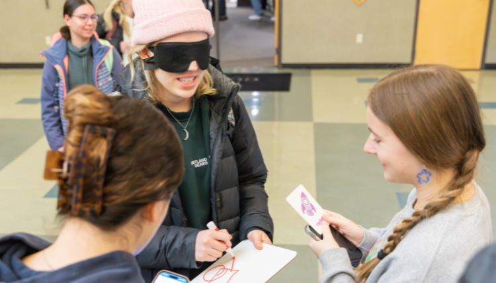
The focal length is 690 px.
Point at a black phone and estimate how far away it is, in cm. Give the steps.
Location: (340, 241)
Endpoints: (307, 224), (362, 256)
Apparent span = sqrt((362 - 307)^2 + (256 - 224)^2) = 64 px
Actual span ≈ 11.6 cm
Depth = focal length * actual span / apparent span = 690 * 11.6 / 64 = 125.1 cm
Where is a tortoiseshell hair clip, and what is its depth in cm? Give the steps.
Location: (77, 172)
Endpoints: (71, 214), (93, 125)
Apparent span = sqrt((93 - 71)^2 + (214 - 125)^2) = 92 px
Actual span ≈ 11.6 cm
Depth = focal length * actual span / apparent span = 690 * 11.6 / 92 = 87.0 cm
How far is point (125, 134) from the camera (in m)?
0.879
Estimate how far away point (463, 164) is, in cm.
105.2
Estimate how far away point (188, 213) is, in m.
1.282
